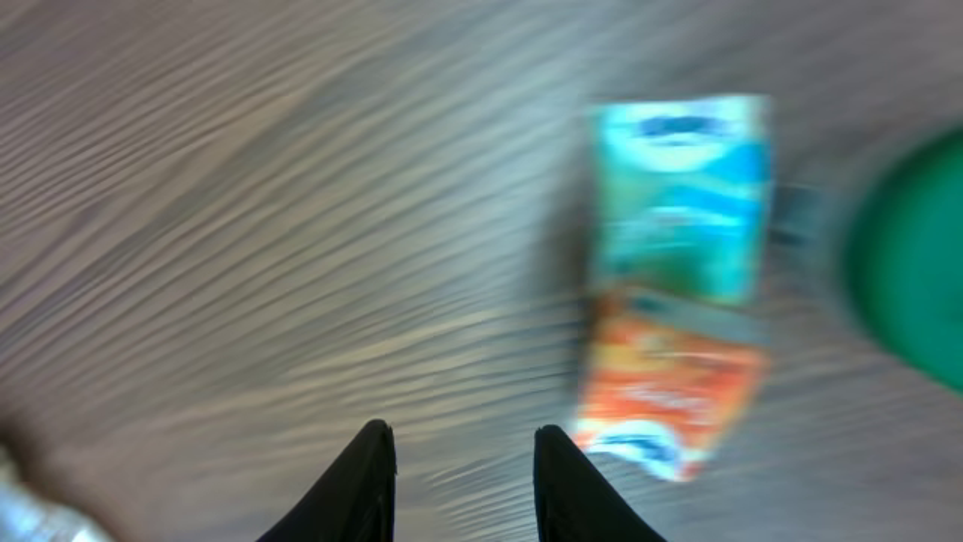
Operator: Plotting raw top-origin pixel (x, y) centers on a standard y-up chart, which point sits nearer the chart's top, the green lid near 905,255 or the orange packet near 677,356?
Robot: the orange packet
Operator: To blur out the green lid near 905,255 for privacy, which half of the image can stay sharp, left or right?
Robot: left
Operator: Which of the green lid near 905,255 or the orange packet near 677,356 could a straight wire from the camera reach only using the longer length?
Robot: the orange packet
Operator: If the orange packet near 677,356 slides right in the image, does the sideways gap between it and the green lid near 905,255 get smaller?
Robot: yes
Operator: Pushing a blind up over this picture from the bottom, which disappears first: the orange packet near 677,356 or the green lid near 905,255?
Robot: the orange packet
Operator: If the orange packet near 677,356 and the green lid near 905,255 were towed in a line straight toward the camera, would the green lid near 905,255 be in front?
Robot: yes
